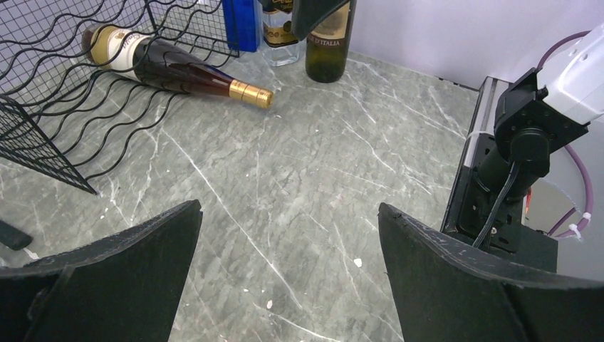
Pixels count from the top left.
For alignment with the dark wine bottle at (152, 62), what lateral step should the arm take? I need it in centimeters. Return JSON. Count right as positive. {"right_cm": -22.9}
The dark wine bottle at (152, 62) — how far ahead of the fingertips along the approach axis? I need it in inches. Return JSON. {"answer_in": 13.7}
